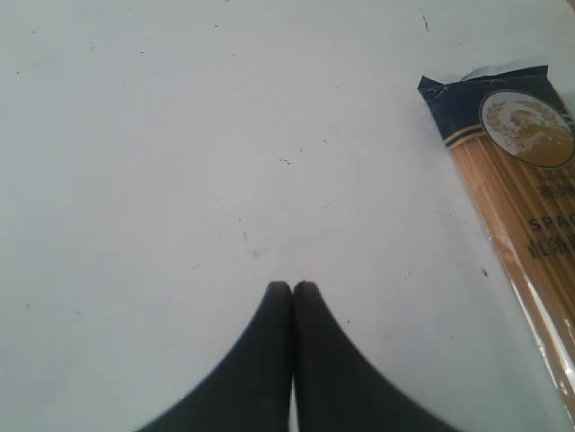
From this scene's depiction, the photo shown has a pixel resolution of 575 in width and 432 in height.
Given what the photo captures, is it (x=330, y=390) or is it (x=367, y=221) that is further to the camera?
(x=367, y=221)

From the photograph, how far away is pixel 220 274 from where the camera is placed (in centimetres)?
26.2

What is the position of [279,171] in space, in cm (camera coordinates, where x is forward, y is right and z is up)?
(31.5, -0.5, 1.7)

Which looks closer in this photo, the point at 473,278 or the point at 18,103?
the point at 473,278

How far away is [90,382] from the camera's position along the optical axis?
0.742 ft

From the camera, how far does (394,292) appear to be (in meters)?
0.248

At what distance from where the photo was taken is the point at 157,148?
340mm

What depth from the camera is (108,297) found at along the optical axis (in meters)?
0.257

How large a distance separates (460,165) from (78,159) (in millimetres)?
275

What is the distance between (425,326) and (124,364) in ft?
0.519

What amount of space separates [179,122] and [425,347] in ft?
0.812

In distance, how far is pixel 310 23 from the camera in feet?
1.485

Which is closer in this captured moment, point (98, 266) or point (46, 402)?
point (46, 402)

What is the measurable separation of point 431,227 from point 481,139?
0.066 metres

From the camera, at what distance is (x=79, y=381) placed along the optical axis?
227 mm

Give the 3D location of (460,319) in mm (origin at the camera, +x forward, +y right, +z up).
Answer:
(236, 92, -66)

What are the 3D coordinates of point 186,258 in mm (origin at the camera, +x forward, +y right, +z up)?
(271, -61, -38)

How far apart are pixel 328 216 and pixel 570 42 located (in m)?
0.293

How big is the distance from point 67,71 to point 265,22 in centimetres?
19.9

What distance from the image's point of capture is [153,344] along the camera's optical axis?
9.31 inches

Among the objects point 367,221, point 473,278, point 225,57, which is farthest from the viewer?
point 225,57

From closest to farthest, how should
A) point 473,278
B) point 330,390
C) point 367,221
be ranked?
point 330,390, point 473,278, point 367,221

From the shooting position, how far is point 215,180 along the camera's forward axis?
314mm
